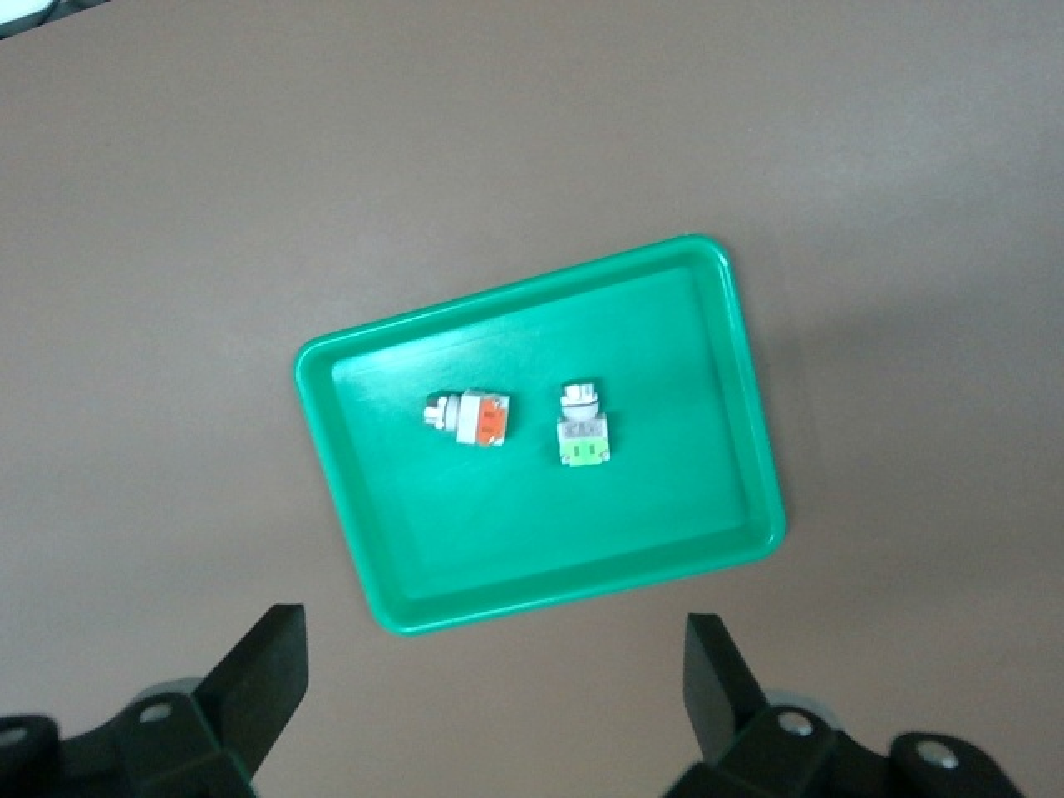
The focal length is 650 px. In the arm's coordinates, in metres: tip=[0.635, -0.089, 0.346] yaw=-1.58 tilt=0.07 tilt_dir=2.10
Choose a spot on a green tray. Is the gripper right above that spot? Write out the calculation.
Green tray: pixel (463, 532)
Where the gripper would land: (550, 429)
Gap right in the image ≈ -0.074 m
Gap up in the image ≈ -0.086 m
Image right, in the arm's axes = (cos(yaw), sin(yaw)) = (cos(-1.58), sin(-1.58)) = (-0.009, -1.000)
Image up, in the arm's axes = (-sin(yaw), cos(yaw)) = (1.000, -0.009)
Move = gap right × image right + gap up × image up = -0.074 × (-0.009, -1.000) + (-0.086) × (1.000, -0.009) = (-0.085, 0.075) m
New position = tip + move = (0.635, -0.089) + (-0.085, 0.075) = (0.550, -0.014) m
Distance to move = √((-0.085)² + 0.075²) = 0.113 m
Lined up (within 0.02 m)? 0.113 ≥ 0.02, so no
